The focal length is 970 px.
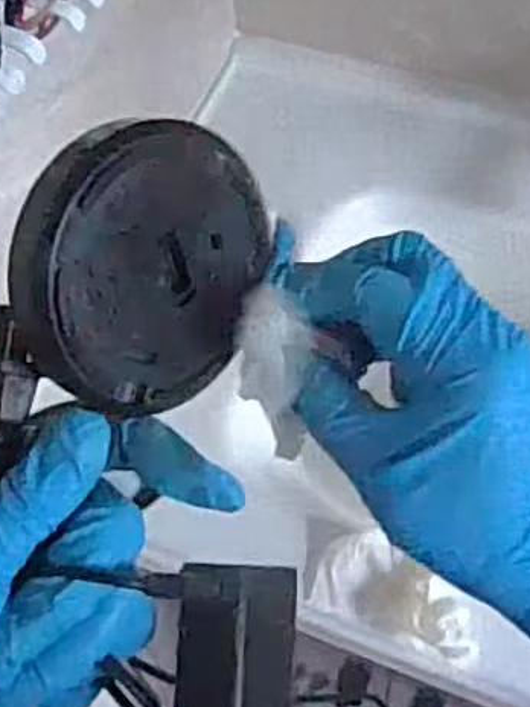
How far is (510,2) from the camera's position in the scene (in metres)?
0.84

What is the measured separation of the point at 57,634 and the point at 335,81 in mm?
738

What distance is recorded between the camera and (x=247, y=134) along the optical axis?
90.3 cm

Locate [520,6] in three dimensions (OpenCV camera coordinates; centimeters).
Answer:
(22.6, -30.6, 84.3)

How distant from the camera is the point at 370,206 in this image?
2.840ft

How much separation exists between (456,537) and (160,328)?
0.346 ft

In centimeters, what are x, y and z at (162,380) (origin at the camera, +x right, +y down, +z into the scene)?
(-3.0, 0.8, 28.7)

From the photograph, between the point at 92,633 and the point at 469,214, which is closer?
the point at 92,633

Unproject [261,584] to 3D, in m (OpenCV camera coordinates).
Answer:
(-0.001, 0.070, 0.302)

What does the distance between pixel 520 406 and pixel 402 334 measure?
41mm

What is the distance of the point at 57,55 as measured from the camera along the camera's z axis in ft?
2.19

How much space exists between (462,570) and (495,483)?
0.03 meters

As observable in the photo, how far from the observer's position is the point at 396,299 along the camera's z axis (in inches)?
11.43

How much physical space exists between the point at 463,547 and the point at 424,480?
0.078 feet

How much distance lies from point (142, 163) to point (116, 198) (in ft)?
0.04

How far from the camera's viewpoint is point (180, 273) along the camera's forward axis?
283 mm

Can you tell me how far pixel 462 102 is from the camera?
2.968 feet

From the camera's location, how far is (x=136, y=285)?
0.895 feet

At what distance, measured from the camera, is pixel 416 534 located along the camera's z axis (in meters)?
0.29
